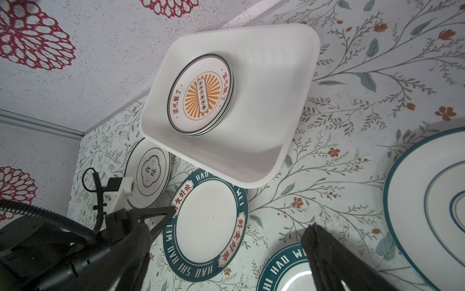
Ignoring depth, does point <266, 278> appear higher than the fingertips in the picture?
No.
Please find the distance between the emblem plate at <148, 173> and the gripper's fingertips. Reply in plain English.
The gap between the jaw tips and the emblem plate at <148, 173> is about 40.8 centimeters.
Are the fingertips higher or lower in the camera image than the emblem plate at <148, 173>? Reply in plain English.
The fingertips are lower in the camera image.
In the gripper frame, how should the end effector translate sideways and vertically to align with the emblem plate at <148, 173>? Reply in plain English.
Aligning the claw with the emblem plate at <148, 173> in the gripper's own frame takes 22.3 centimeters to the left and 17.7 centimeters down.
